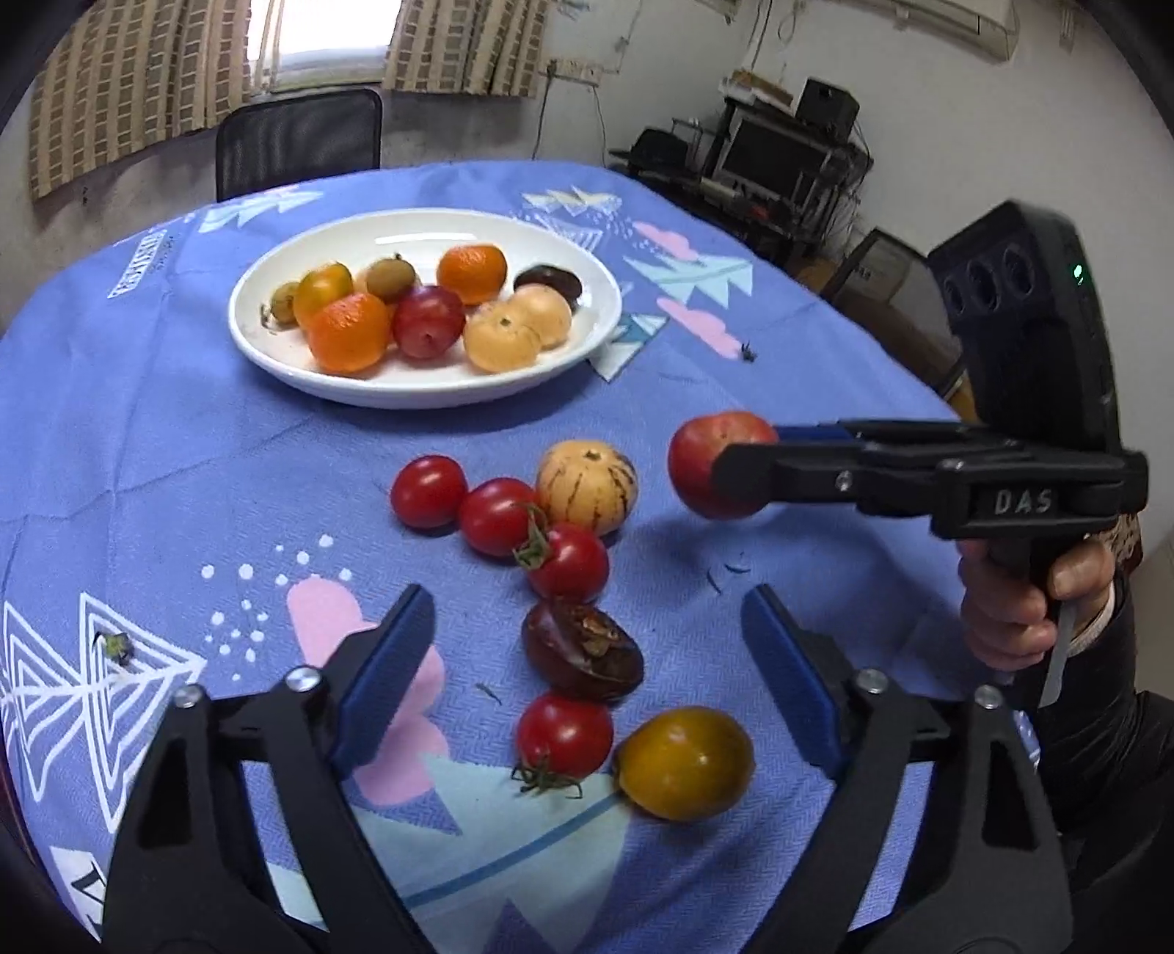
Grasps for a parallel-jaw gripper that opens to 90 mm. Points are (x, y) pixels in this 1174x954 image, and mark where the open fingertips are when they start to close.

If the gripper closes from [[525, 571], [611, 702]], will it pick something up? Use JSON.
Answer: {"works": false, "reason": "too_narrow"}

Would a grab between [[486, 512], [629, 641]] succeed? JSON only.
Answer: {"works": false, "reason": "too_narrow"}

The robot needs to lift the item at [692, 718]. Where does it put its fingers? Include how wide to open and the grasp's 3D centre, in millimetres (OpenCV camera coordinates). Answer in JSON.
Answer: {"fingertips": [[484, 648], [639, 619]], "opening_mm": 57, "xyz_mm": [-7, 58, 148]}

